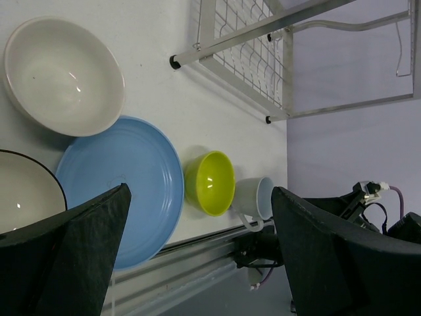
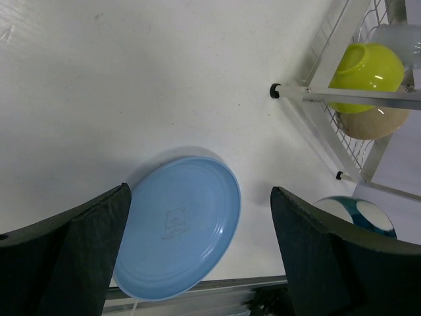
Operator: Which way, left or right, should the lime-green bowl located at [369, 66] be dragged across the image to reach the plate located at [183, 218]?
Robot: left
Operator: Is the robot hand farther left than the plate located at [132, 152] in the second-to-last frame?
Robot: No
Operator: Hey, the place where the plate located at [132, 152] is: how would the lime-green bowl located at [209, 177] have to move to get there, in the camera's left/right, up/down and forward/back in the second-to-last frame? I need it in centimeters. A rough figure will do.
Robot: left 11, up 4, back 12
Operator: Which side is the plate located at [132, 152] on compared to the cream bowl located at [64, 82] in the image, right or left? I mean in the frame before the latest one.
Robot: right
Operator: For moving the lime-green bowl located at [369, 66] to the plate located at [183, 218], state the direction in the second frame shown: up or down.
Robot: down
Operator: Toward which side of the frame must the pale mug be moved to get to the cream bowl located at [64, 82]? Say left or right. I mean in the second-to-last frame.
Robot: left
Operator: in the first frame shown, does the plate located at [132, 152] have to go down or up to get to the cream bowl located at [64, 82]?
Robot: up
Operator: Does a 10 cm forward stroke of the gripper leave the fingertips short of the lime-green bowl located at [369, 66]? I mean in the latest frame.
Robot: Yes
